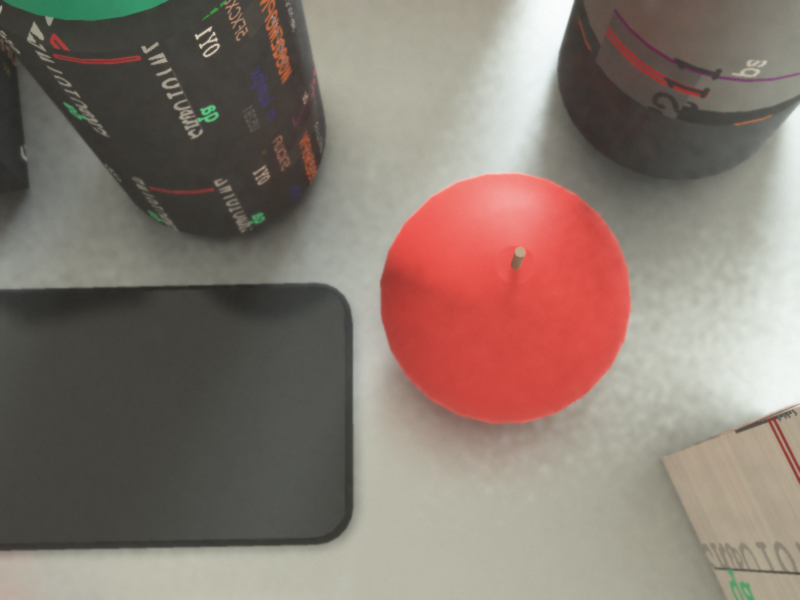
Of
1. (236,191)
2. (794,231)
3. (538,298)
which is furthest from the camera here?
(794,231)

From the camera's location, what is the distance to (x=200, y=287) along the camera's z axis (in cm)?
28.5

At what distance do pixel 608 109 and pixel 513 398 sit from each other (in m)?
0.098

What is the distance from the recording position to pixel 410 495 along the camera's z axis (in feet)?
0.905

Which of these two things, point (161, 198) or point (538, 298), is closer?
point (538, 298)

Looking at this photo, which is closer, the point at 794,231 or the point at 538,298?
the point at 538,298

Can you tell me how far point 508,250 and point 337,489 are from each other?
0.089 metres

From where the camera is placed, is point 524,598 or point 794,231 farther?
point 794,231

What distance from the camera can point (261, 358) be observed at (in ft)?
0.914

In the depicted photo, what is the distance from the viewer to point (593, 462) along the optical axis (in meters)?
0.278

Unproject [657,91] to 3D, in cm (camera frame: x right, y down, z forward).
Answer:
(7.0, -5.6, 25.4)

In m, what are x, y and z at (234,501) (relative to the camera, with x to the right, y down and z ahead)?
(-0.047, 0.058, 0.268)

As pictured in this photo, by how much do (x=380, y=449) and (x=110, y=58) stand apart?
14.1cm

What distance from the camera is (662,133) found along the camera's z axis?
0.272 meters

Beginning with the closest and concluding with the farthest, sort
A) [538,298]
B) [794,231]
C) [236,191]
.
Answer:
1. [538,298]
2. [236,191]
3. [794,231]

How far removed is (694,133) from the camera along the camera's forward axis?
268 millimetres

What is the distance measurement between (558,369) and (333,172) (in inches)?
4.34

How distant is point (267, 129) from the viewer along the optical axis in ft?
0.792

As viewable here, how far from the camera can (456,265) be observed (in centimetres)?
23.0

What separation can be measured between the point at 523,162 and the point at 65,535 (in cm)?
17.9

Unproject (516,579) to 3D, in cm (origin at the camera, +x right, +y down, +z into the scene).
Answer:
(3.4, 8.0, 26.9)

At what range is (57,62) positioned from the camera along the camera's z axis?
190 mm

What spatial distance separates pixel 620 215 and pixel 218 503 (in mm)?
152
